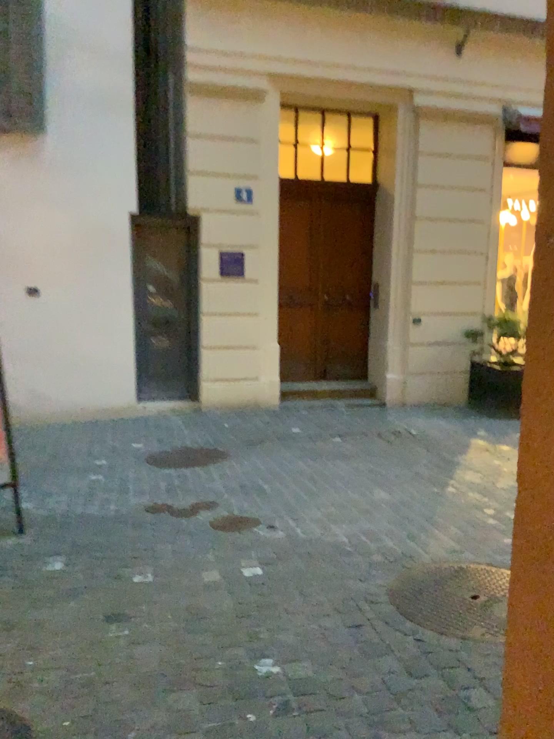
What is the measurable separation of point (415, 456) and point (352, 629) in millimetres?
2753

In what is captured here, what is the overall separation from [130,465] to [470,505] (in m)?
2.55

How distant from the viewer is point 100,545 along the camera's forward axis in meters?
3.19

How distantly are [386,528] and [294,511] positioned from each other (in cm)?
59

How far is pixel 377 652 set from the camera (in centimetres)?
217

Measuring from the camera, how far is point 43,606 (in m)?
2.55

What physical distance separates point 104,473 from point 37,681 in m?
2.59

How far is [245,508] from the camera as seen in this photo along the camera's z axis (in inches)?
147

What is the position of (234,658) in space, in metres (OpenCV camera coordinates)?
(-0.15, 1.04, 2.14)

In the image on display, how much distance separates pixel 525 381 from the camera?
937 millimetres

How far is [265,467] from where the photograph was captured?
4609mm

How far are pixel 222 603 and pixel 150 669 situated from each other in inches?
19.8

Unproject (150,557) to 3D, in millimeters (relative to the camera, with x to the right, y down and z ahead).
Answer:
(-623, 968, 3027)

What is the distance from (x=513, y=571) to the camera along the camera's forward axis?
3.22ft

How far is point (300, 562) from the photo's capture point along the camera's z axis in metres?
2.93

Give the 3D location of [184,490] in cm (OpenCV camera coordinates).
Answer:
(-61, 87, 410)

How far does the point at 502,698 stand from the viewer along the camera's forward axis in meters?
1.00
